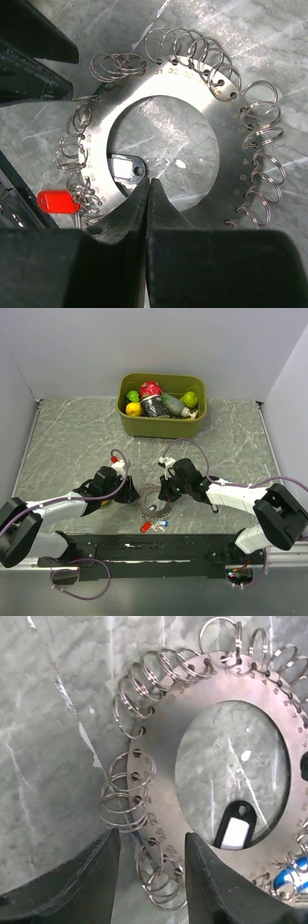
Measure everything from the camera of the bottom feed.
In this image, how far are the gripper's fingertips from the black key at <233, 828> (centimetres)? Reply in plain English.
Answer: Distance is 7.7 cm.
How much approach distance remains between the fingertips and the blue key at <297, 873> (centimetres)? Reply in plain English.
Answer: 3.4 cm more.
Say whether the arm needs to shift left or right to align with the blue key at <297, 873>. Reply in plain English.
Answer: Right.
